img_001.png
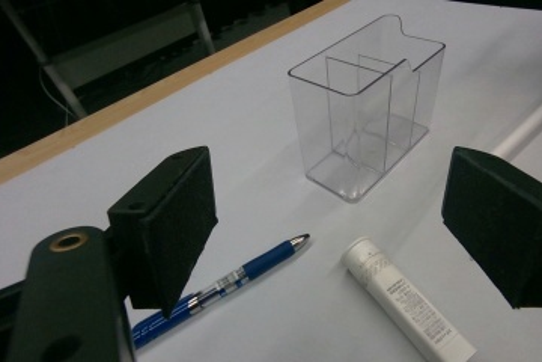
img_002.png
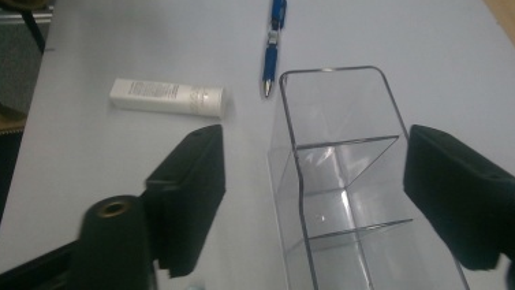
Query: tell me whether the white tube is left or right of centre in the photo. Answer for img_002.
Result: left
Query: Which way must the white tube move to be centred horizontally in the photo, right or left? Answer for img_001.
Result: left
